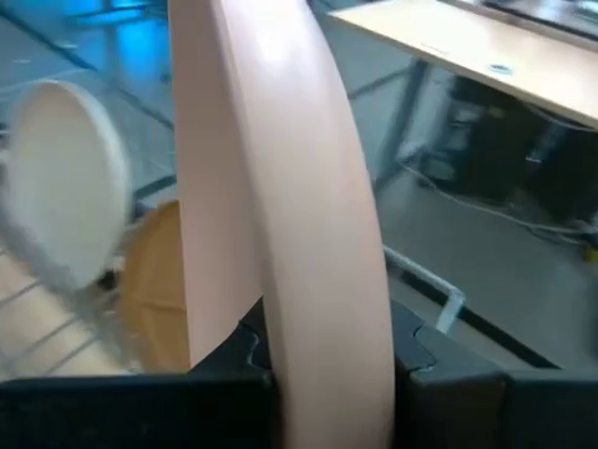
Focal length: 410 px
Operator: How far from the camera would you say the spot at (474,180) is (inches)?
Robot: Somewhere near 80.5 in.
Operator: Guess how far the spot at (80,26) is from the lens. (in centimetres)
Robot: Approximately 302.1 cm.
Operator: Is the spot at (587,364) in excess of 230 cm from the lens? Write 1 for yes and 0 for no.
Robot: 0
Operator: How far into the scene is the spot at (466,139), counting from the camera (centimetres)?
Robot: I'd say 194.3 cm.
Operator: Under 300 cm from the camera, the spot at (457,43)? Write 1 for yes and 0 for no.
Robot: 1
